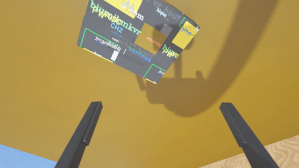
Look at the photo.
what's the real distance the box at column 136, row 34 to pixel column 48, row 40
(in centimeters) No need to be exact. Tell me briefly.
Answer:
~17 cm
Next, the distance between pixel column 289, row 22 and pixel column 161, row 141. (in centimeters) No need to be exact. Tell me briefly.
Answer:
~42 cm
How far apart, point to point, are pixel column 16, row 15 and pixel column 104, row 156? (in centimeters) No need to be exact. Tell me briefly.
Answer:
Around 50 cm, point to point.
Please report the distance between the lens and pixel column 161, row 141. (in centimeters) No need to be exact. Tell me briefly.
Answer:
Somewhere near 45 cm.
Next, the distance between pixel column 1, row 25 and pixel column 179, row 136. (in centimeters) No need to be exact. Tell me briefly.
Answer:
About 48 cm, straight-line.
How much more distant than pixel column 1, row 25 is pixel column 179, row 136? (in centimeters) No need to be exact. Answer in a sentence.
Answer:
Depth difference is 19 cm.
